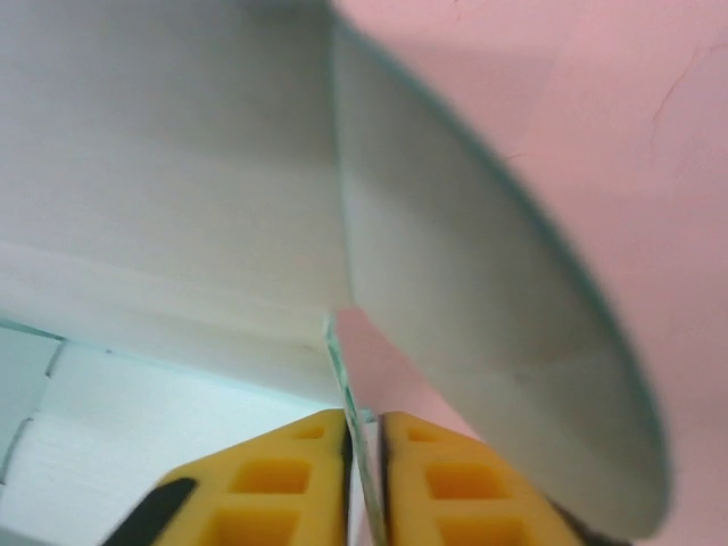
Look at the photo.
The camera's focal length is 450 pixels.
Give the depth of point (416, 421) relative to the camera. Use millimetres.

About 85 mm

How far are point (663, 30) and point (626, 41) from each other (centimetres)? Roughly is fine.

About 2 cm

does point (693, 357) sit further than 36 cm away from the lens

No

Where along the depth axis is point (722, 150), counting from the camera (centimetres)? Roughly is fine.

About 21 cm

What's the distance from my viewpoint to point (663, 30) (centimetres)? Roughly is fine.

About 23 cm

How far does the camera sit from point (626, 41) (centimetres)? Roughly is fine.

About 23 cm

